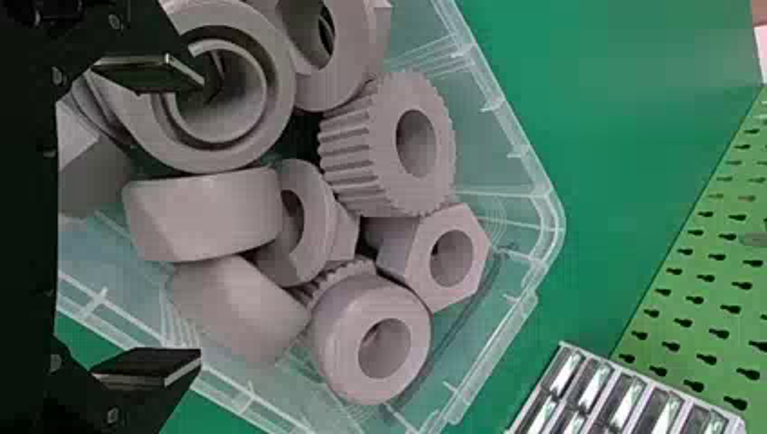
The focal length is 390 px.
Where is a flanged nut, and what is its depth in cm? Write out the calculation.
Location: (451, 263)
Endpoints: (380, 269), (487, 250)
Span in the image = √((487 − 380)² + (269 − 250)²) = 109 px
True span ≈ 10.0 cm
Depth = focal length × true span / span in the image = 390 × 10.0 / 109 = 35.8 cm
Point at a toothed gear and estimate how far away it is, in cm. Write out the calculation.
Location: (388, 136)
Endpoints: (387, 75), (387, 216)
Span in the image = 216 − 75 = 141 px
True span ≈ 9.7 cm
Depth = focal length × true span / span in the image = 390 × 9.7 / 141 = 26.8 cm
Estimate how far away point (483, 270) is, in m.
0.387
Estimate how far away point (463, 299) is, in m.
0.377
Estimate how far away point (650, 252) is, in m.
0.734
